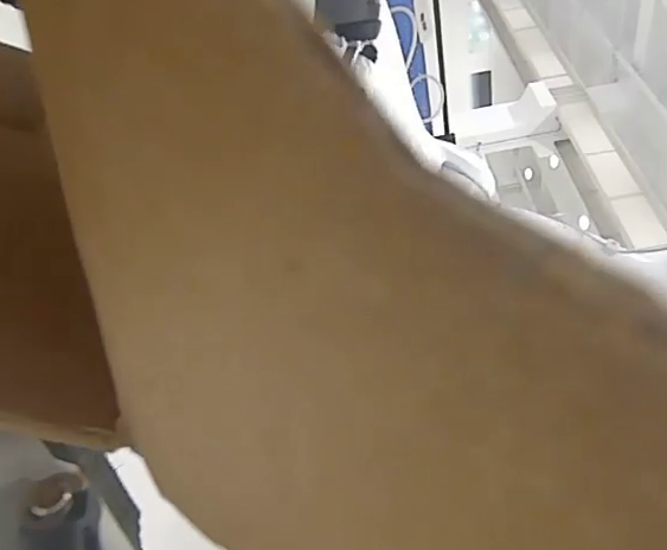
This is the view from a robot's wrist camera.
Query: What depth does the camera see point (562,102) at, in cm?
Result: 605.3cm.
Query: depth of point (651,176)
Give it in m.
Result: 5.304m.
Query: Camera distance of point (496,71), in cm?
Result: 638.5cm.
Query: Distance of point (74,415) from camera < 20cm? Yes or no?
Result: Yes.
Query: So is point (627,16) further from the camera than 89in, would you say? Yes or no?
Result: Yes.
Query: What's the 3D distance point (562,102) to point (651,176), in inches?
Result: 51.2in.
